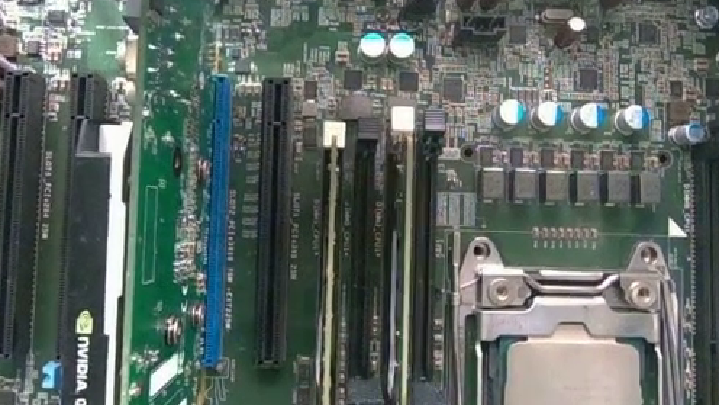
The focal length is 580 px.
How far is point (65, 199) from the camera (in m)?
0.181
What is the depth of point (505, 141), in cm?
19.1
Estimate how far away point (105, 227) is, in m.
0.117
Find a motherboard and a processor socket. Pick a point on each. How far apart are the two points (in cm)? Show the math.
Motherboard: at (550, 48), depth ≈ 19.4 cm
Processor socket: at (571, 382), depth ≈ 18.0 cm
Difference in the image plane ≈ 10.8 cm
Depth difference = 19.4 - 18.0 = 1.4 cm
Distance = sqrt(difference in the image plane^2 + depth difference^2) = sqrt(10.8^2 + 1.4^2) = 10.9 cm
